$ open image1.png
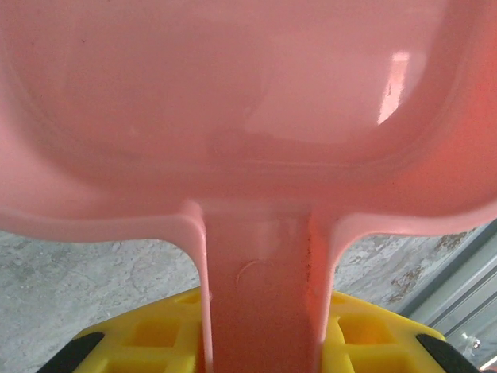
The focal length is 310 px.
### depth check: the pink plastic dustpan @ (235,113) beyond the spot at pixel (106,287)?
No.

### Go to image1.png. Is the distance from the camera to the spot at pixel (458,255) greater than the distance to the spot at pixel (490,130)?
Yes.

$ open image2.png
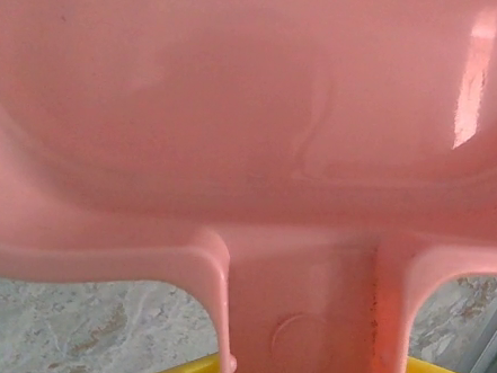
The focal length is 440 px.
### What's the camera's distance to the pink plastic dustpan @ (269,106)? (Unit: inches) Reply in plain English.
Its depth is about 3.6in.

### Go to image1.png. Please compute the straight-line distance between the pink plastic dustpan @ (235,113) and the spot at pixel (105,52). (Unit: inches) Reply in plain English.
That's roughly 1.5in.

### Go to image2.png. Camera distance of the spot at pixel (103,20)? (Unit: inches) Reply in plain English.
Depth: 3.4in.

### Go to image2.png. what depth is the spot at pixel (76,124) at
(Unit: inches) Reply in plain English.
It's roughly 3.6in from the lens.

